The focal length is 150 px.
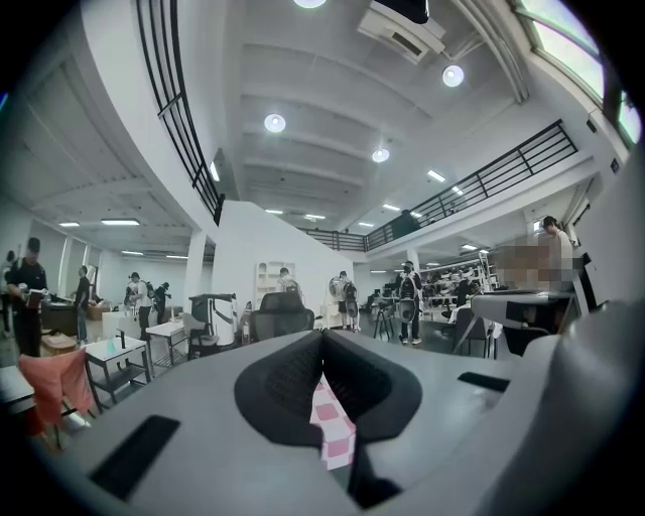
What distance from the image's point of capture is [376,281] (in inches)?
340.18

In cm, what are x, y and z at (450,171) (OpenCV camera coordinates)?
(614.9, -396.2, 533.8)

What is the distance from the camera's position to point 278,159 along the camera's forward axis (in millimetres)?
5486

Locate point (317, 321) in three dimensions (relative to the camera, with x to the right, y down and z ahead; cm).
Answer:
(-6.4, 183.2, 401.6)

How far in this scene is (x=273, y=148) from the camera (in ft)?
16.285

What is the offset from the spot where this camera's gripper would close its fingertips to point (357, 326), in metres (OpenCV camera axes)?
(0.997, 1.860, 3.765)

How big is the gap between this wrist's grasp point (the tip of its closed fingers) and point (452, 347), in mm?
3444

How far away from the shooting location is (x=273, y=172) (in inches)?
239.65

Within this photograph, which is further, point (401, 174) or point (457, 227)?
point (401, 174)

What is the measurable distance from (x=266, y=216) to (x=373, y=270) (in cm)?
680.5

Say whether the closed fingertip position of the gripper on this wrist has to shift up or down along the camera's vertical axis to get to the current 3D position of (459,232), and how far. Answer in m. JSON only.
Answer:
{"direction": "up", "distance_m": 0.717}

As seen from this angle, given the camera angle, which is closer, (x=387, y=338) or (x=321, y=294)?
(x=387, y=338)

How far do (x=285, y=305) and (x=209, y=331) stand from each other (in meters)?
1.910

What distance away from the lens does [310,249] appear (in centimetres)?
446.8

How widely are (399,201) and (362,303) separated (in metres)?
6.065

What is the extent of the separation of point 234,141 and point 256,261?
3.806 m

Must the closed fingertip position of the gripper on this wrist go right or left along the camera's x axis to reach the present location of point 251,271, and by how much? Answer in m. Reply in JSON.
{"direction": "left", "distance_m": 1.762}

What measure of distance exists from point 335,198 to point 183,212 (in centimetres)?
731.7

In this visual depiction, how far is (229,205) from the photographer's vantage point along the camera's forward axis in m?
3.860

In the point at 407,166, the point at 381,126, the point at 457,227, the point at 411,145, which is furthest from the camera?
the point at 407,166

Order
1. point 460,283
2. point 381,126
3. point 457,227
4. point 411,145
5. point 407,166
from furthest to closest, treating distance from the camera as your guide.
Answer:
point 407,166 > point 411,145 > point 381,126 > point 457,227 > point 460,283

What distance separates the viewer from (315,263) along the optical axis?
14.556ft

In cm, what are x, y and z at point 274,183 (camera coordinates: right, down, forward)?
(-217.9, -344.3, 674.9)

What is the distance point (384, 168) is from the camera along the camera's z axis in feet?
19.630

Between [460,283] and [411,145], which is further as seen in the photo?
[411,145]

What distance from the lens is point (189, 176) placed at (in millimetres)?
2125

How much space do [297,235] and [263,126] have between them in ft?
12.937
